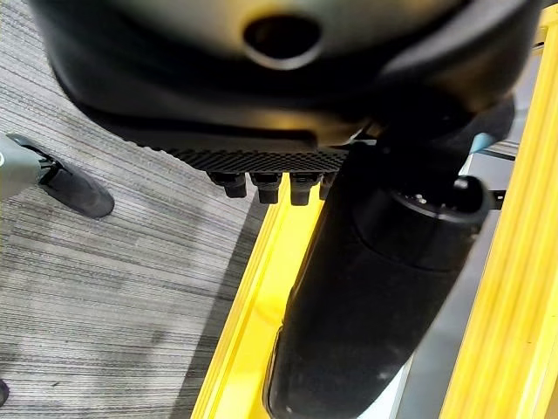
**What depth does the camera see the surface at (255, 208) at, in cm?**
The distance between the lens and the surface at (255, 208) is 70.5 cm.

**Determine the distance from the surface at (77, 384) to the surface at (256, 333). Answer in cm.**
The real-world distance between the surface at (77, 384) and the surface at (256, 333) is approximately 37.8 cm.

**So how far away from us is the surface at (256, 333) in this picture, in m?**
The distance between the lens and the surface at (256, 333) is 0.514 m.

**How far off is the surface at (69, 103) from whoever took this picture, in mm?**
The depth of the surface at (69, 103) is 468 mm.

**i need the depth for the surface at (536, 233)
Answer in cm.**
In this image, the depth of the surface at (536, 233) is roughly 22.4 cm.

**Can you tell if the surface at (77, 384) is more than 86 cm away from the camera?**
Nope

